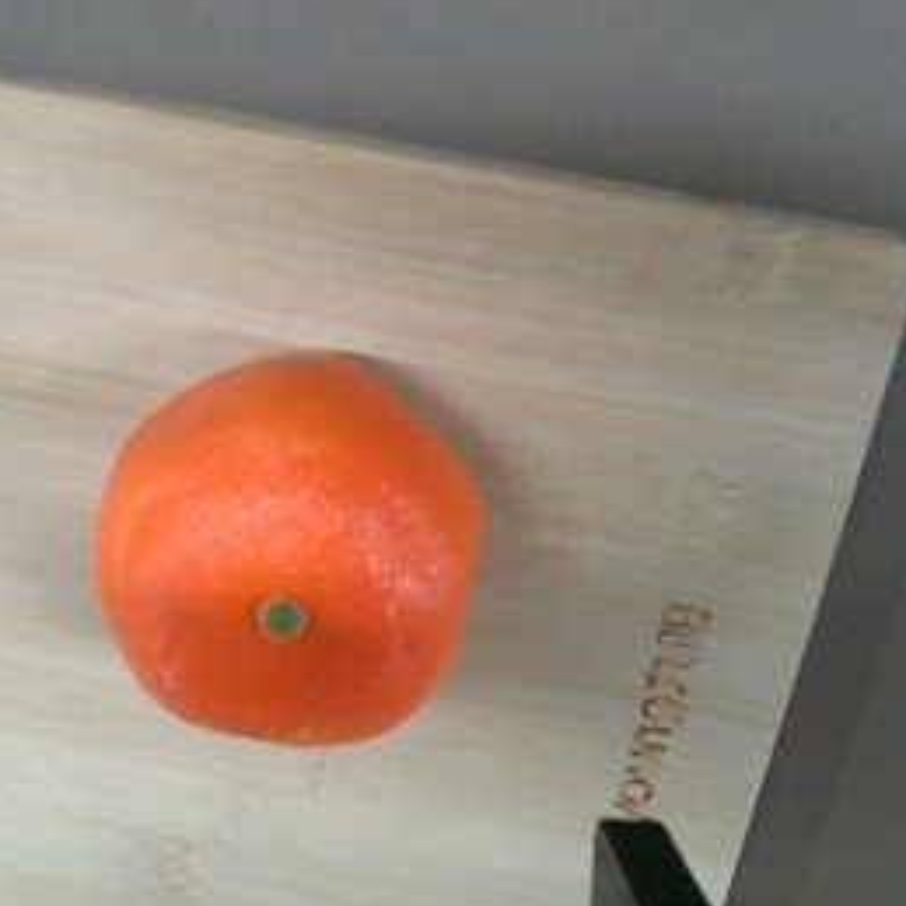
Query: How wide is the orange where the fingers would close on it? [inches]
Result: 2.7 in
